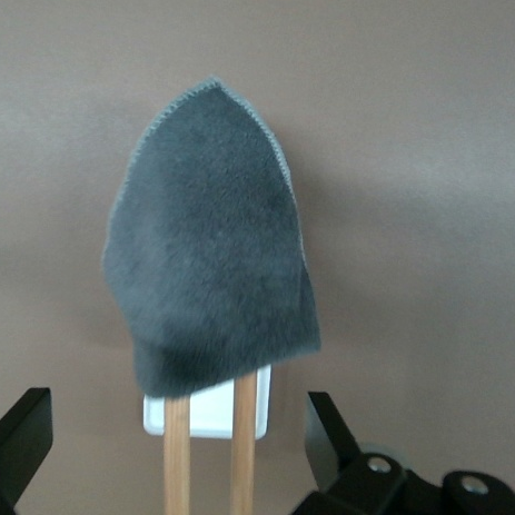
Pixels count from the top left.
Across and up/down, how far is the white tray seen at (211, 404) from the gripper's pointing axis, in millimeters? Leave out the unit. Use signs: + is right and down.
[14, 76]
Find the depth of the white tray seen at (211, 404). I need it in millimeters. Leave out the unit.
349
